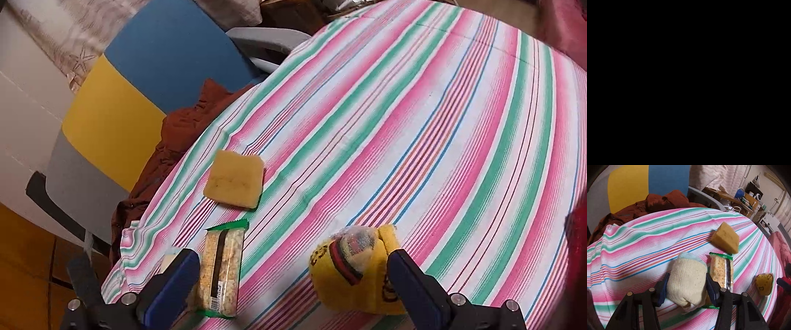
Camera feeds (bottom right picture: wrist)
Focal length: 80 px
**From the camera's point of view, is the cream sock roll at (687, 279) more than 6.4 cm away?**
yep

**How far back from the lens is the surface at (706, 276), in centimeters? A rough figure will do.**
It's about 10 cm away.

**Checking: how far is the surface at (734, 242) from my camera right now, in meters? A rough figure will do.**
0.16 m.

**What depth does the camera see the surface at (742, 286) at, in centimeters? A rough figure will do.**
13 cm or so.

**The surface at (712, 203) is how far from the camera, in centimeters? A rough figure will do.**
42 cm, roughly.

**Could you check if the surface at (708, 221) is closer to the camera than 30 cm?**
yep

